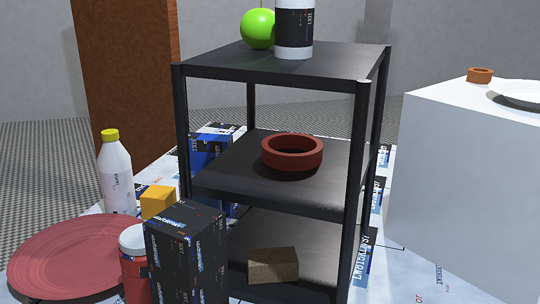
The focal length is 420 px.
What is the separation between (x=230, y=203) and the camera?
0.83 meters

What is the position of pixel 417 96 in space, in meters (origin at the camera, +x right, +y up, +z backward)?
(0.228, 0.086, -0.653)

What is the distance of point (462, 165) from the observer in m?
0.62

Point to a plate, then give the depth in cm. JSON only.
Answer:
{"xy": [70, 257], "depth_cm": 70.4}

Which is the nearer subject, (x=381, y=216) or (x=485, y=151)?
(x=485, y=151)

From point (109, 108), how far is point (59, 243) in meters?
1.43

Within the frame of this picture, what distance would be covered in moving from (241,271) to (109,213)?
0.30 metres

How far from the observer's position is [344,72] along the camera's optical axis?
0.47m

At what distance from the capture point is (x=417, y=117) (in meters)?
0.66

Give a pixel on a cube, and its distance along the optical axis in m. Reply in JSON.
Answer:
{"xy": [156, 200], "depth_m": 0.795}

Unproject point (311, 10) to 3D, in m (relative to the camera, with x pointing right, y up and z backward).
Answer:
(0.051, 0.176, -0.524)

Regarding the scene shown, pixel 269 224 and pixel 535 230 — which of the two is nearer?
pixel 535 230

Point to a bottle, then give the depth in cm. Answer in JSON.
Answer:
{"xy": [116, 175], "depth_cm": 77.0}

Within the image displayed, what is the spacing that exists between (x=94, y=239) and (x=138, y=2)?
4.351 feet

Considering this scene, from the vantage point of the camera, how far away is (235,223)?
81.1cm

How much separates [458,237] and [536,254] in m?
0.11

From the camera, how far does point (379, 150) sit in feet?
3.75

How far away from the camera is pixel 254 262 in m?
0.63

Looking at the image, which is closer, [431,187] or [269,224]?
[431,187]

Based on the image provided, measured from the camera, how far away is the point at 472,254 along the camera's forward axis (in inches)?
25.48
